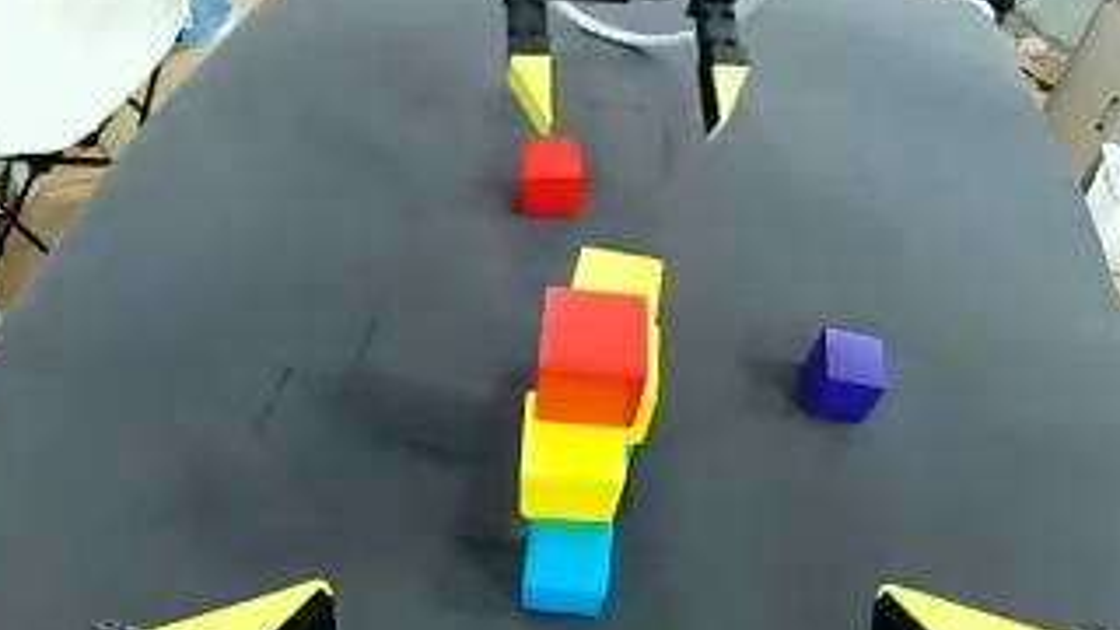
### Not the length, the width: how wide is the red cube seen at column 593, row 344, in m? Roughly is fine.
Close to 0.03 meters.

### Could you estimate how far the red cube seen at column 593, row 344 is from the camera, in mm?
209 millimeters.

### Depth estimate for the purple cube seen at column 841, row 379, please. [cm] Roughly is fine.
I'd estimate 32 centimeters.

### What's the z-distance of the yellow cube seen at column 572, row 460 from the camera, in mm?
Looks like 216 millimeters.

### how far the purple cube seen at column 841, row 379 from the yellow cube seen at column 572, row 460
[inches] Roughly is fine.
Roughly 6 inches in a straight line.

